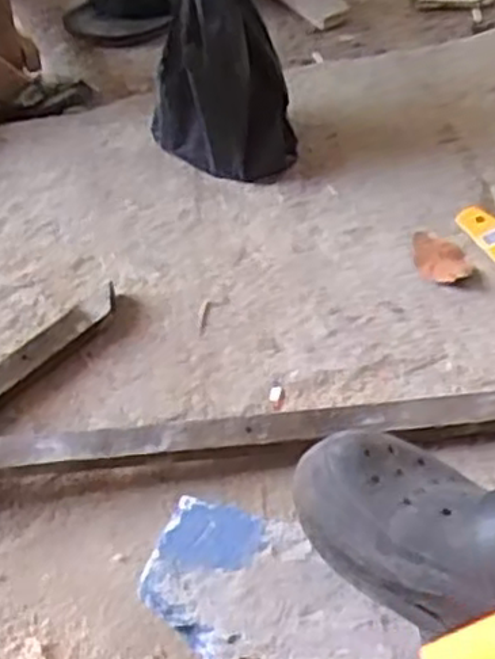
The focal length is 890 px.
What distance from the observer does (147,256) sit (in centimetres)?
90.2

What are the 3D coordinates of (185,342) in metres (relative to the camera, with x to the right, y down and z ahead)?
(-0.059, 0.012, 0.835)

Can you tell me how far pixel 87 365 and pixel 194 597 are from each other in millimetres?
279

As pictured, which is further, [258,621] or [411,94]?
[411,94]

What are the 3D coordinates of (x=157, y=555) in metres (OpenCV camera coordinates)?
(-0.064, 0.162, 0.629)

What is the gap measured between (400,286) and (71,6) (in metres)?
0.636

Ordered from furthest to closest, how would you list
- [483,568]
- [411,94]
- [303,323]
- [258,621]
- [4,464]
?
1. [411,94]
2. [303,323]
3. [4,464]
4. [258,621]
5. [483,568]

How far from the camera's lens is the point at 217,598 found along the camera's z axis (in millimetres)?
612

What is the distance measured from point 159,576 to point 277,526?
0.093 metres

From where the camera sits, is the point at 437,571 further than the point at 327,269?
No

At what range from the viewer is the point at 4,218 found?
93.2cm

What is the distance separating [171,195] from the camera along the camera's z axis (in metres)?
0.958

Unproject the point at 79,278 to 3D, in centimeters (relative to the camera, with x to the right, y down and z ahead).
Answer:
(-16.9, -5.1, 88.3)

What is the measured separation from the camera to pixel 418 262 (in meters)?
0.913

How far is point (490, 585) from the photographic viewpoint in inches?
21.17

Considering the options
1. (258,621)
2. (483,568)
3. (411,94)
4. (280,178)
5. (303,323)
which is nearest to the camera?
(483,568)

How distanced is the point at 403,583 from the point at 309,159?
1.835ft

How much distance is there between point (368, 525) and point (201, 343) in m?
0.301

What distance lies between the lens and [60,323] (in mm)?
818

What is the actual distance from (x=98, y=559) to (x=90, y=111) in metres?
0.574

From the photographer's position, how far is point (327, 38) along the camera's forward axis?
1.197 m

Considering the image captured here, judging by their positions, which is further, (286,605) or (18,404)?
(18,404)

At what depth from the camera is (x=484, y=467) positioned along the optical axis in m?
0.773
